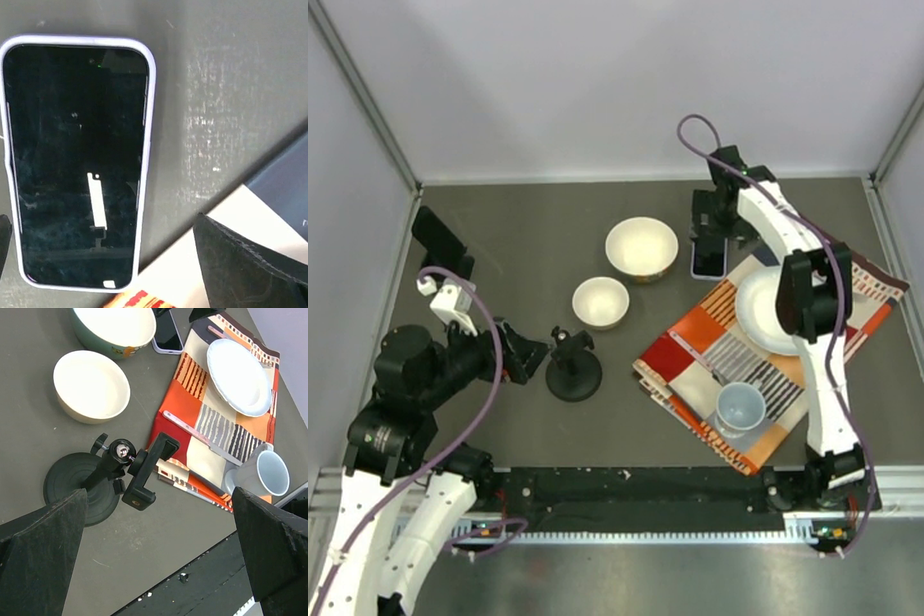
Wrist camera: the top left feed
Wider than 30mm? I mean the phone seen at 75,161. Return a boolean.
True
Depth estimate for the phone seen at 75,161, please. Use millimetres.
It's roughly 164mm from the lens.
